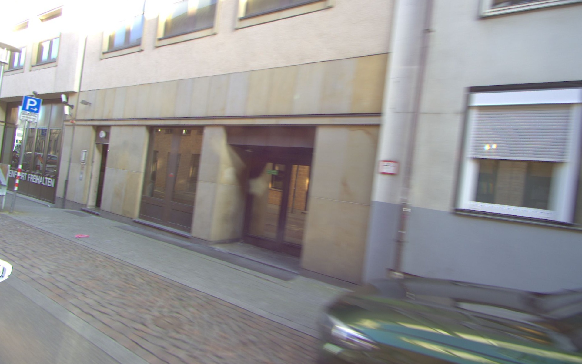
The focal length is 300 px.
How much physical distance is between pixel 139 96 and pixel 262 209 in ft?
15.5

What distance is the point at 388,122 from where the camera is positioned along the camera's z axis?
4.81 m

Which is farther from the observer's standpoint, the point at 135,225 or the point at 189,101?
the point at 135,225

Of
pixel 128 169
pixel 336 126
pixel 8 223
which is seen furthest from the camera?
pixel 128 169

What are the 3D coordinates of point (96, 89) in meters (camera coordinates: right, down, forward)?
(-6.57, -3.26, 10.02)

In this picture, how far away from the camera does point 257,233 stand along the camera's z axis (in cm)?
784

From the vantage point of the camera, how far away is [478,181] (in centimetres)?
429

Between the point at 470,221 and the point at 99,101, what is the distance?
35.9ft

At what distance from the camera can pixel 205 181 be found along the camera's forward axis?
23.0ft

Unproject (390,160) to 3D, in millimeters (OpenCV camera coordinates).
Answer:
(1565, -465, 4781)

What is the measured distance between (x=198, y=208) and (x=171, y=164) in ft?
5.44

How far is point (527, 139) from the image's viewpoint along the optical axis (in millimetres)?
3906

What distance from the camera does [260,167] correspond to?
8045mm

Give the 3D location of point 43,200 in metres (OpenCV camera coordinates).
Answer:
(-10.31, 0.42, 12.39)

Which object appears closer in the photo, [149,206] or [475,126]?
[475,126]

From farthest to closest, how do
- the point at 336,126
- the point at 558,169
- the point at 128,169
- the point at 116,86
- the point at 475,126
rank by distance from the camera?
the point at 116,86 → the point at 128,169 → the point at 336,126 → the point at 475,126 → the point at 558,169

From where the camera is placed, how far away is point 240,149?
7354 millimetres

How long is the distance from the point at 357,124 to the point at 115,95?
804 cm

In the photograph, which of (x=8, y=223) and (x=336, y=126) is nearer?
(x=336, y=126)

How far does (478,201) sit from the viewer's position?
4.21 m

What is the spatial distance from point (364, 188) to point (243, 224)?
12.4 feet

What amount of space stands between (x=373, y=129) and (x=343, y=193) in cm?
114

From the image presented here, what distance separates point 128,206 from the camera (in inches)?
335
